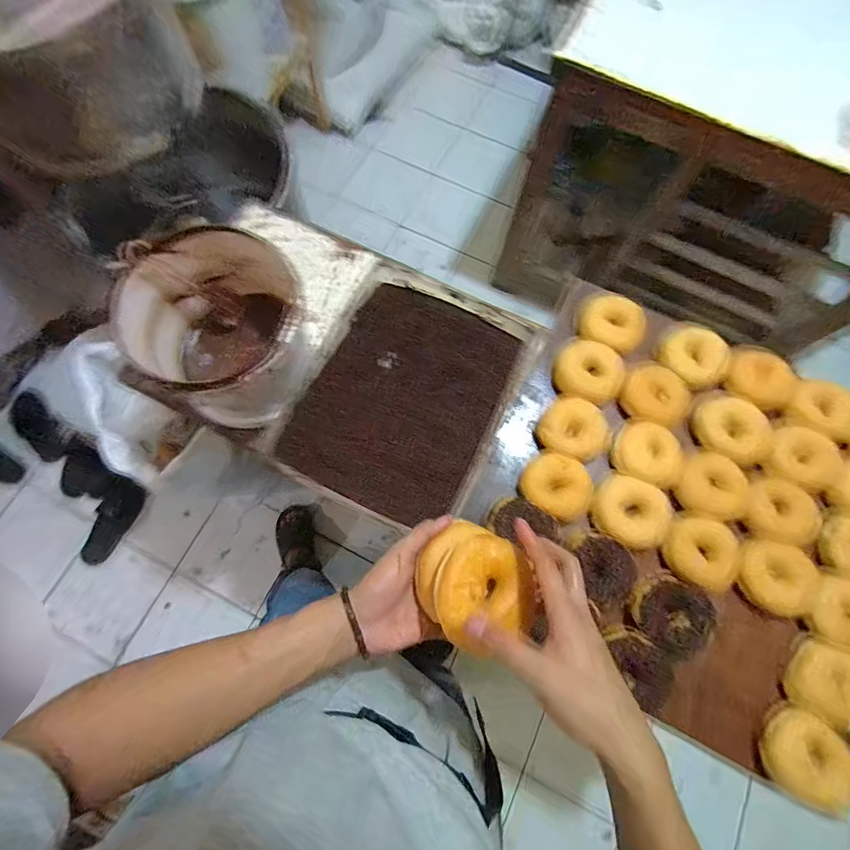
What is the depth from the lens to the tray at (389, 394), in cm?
62.3
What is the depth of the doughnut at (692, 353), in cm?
63.5
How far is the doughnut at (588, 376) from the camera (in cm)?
64.5
